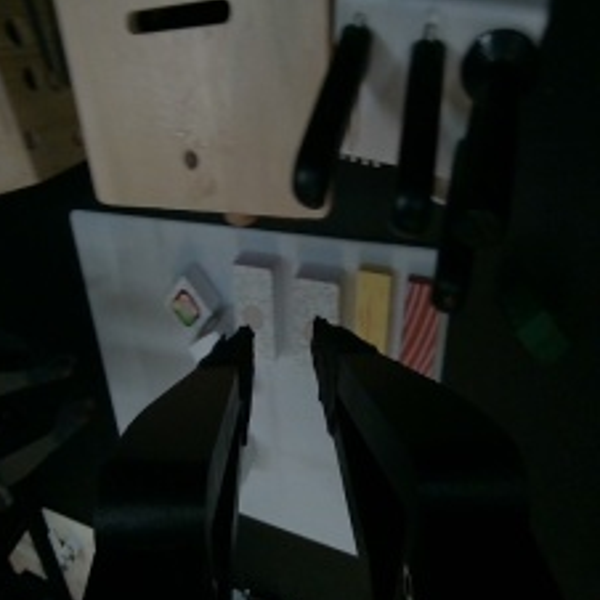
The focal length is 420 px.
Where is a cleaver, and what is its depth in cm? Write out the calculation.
Location: (333, 115)
Edge pixels: (315, 107), (348, 117)
Apparent size = sqrt((348 - 315)**2 + (117 - 107)**2) = 34 px
Actual size ~ 1.1 cm
Depth = focal length * actual size / apparent size = 420 * 1.1 / 34 = 13.6 cm
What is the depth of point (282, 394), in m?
0.39
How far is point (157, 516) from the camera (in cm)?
7.0
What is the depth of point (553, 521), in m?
0.34
